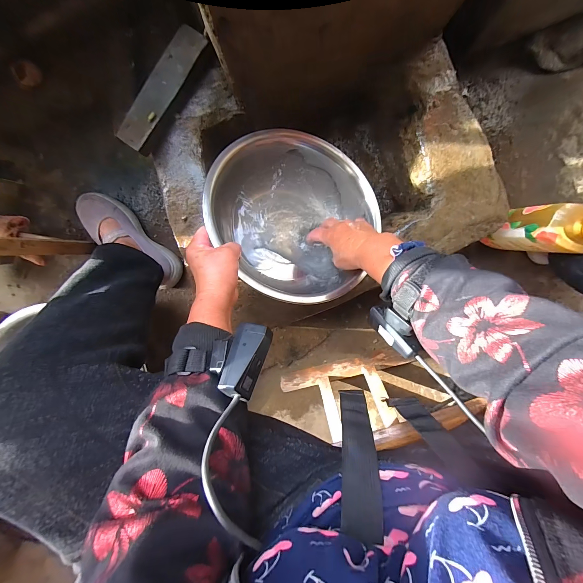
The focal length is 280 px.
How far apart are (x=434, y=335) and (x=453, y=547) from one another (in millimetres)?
151

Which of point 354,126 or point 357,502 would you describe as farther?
point 354,126

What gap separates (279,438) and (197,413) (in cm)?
12.2

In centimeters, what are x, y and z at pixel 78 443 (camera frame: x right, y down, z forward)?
(-17.3, 12.3, 22.6)

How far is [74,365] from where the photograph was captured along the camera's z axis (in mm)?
259

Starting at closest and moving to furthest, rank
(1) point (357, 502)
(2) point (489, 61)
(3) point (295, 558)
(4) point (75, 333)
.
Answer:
(3) point (295, 558) < (1) point (357, 502) < (4) point (75, 333) < (2) point (489, 61)

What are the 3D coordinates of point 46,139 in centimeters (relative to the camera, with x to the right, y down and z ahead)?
(-51.9, -32.4, 59.1)

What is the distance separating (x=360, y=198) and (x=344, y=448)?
36.6cm

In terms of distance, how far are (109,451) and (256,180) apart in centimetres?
40.3

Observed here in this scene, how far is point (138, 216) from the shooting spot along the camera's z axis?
0.608m

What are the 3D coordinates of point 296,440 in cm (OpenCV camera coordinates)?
(0.6, 17.2, 32.2)

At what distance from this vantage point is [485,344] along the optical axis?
210 millimetres

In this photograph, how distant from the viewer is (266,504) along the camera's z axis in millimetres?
262

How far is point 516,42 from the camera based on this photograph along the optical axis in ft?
1.774

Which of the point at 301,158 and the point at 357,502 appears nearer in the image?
the point at 357,502

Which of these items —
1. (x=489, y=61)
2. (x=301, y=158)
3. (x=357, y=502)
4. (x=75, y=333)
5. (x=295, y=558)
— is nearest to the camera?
(x=295, y=558)

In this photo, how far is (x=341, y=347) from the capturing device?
660 mm

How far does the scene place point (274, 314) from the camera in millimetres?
491

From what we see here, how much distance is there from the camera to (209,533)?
188mm

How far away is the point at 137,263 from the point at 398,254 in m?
0.414

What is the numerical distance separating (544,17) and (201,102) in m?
0.632

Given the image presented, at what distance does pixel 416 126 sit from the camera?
1.536 ft

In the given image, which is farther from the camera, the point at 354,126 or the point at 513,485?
the point at 354,126
